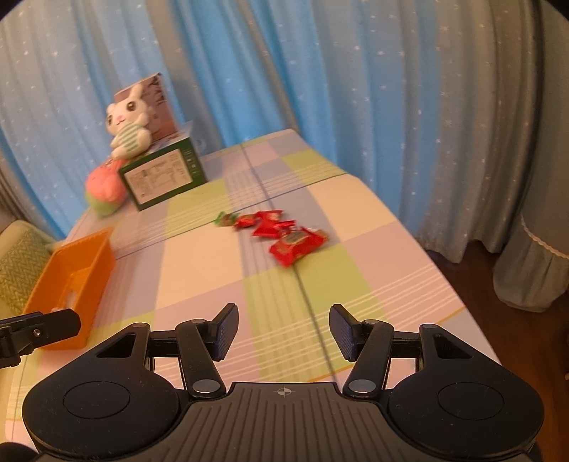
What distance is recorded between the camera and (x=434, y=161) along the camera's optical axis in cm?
93.7

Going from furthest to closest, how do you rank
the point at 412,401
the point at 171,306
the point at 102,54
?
the point at 102,54, the point at 171,306, the point at 412,401

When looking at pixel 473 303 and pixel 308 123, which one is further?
pixel 473 303

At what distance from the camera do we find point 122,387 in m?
0.050

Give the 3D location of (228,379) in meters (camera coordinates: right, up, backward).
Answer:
(-0.062, -0.149, -0.268)

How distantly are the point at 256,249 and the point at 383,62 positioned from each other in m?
0.766

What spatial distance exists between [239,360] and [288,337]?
0.063 m

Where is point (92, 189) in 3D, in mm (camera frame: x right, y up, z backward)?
(-550, 161, -612)

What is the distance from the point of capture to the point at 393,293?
299 mm

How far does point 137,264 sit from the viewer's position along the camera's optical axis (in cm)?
46.3

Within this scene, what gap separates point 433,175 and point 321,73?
0.627m

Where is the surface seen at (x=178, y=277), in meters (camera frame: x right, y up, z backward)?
(-0.172, -0.051, -0.411)

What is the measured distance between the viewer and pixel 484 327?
0.896 meters

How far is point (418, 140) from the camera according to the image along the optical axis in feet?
2.903

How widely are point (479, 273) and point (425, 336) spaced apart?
1.390 metres

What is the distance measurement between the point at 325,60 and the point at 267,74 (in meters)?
0.203

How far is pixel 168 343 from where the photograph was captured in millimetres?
83

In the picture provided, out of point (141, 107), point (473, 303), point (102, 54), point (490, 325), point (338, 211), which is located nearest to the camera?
point (338, 211)

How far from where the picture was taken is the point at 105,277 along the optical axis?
0.436m

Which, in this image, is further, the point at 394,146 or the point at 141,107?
the point at 394,146

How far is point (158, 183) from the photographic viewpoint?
600 millimetres

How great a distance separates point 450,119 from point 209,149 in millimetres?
897

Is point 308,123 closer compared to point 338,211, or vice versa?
point 338,211
